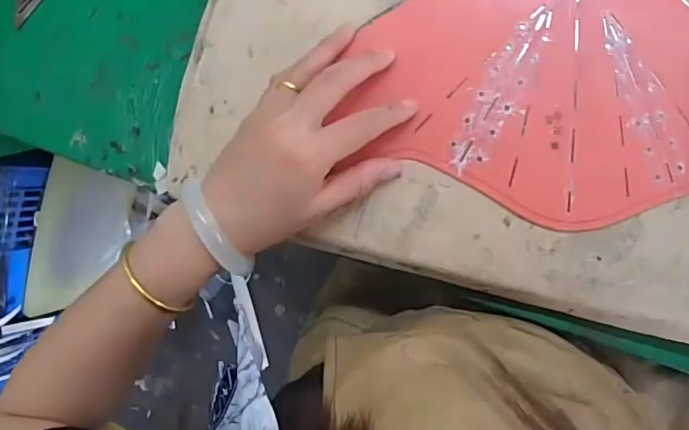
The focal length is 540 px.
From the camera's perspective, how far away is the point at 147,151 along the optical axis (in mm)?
375

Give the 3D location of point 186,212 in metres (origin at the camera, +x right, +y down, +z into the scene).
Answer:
(-0.086, -0.002, 0.283)

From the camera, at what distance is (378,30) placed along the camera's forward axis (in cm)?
31.8

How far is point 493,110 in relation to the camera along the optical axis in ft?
1.00

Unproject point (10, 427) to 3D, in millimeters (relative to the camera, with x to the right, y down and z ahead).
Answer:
(-212, 121, 263)

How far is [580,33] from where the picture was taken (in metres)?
0.29

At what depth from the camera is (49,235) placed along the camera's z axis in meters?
0.86

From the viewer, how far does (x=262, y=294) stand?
3.510 feet

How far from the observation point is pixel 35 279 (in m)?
0.86

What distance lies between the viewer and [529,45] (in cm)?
30.1

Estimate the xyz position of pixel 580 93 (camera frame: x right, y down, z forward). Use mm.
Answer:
(140, -76, 295)

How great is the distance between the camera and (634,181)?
0.29 meters
